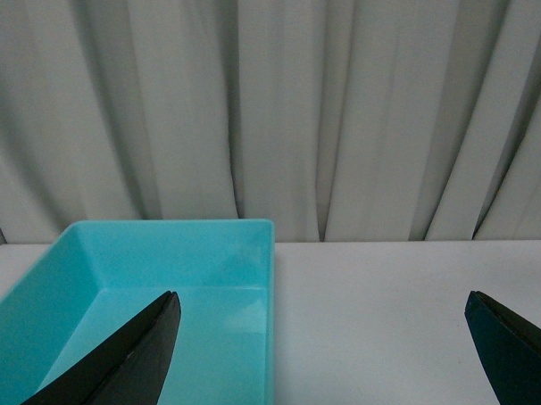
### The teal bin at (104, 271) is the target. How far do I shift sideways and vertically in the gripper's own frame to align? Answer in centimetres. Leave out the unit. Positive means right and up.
[-24.2, -21.7]

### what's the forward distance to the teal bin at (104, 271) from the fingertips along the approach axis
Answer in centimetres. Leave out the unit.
28.4

